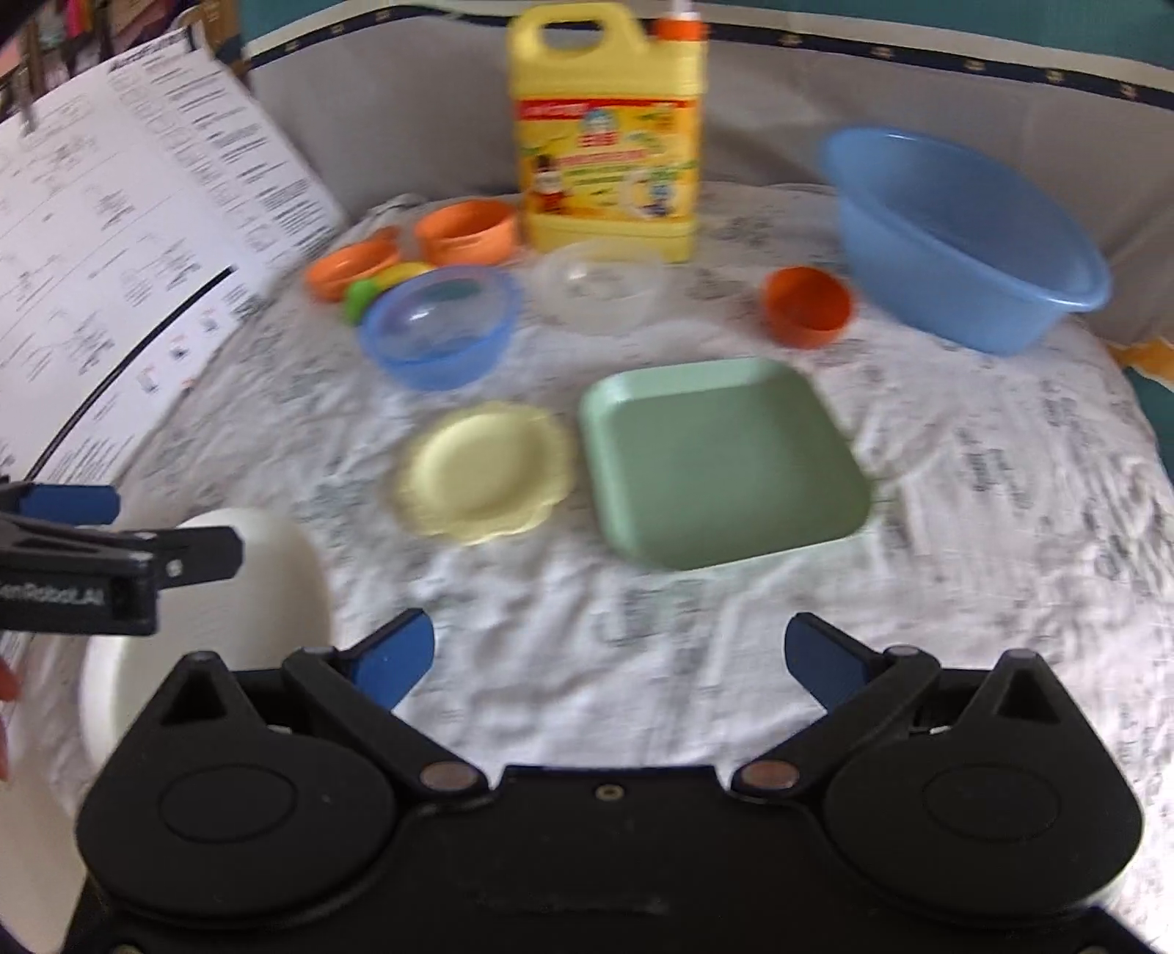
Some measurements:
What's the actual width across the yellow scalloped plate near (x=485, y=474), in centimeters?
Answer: 10.5
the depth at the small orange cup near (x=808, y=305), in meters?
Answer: 0.361
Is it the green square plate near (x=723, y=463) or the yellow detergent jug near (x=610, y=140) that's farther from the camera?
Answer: yellow detergent jug
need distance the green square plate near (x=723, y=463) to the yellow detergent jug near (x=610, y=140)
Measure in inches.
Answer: 10.5
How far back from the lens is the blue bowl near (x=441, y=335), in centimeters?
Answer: 38.0
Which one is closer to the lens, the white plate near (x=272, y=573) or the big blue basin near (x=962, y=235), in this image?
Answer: white plate
